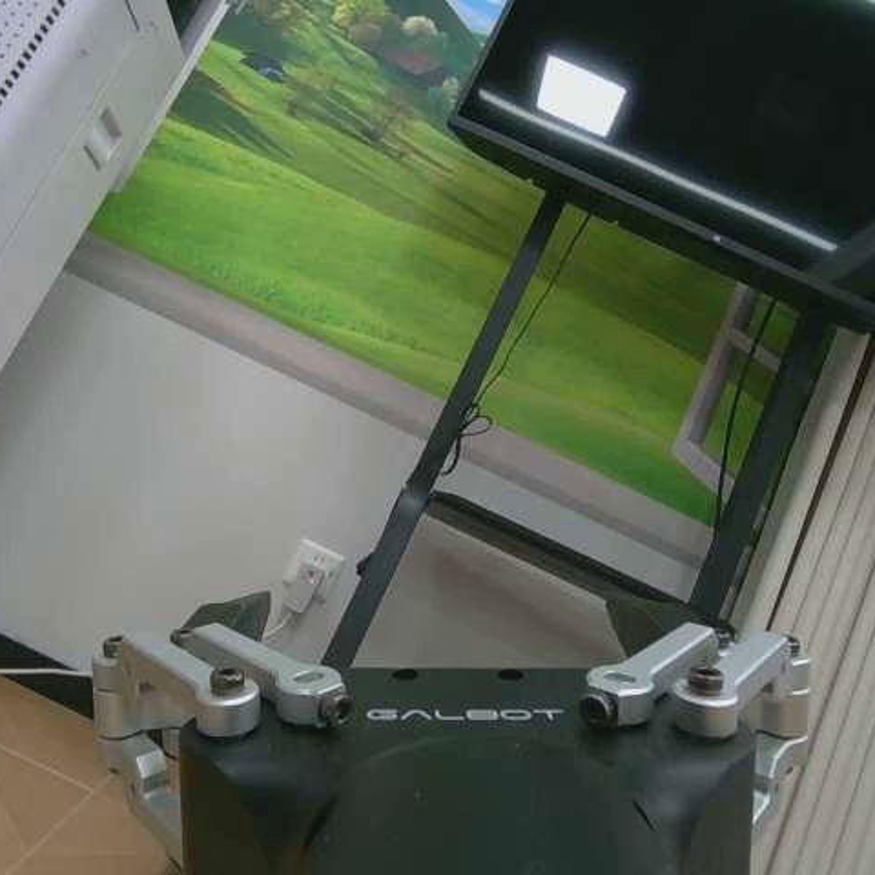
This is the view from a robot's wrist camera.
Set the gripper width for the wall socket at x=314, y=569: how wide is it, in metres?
Roughly 0.084 m
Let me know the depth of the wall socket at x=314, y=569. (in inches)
Roughly 49.1 in
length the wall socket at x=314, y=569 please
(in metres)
Roughly 0.123 m
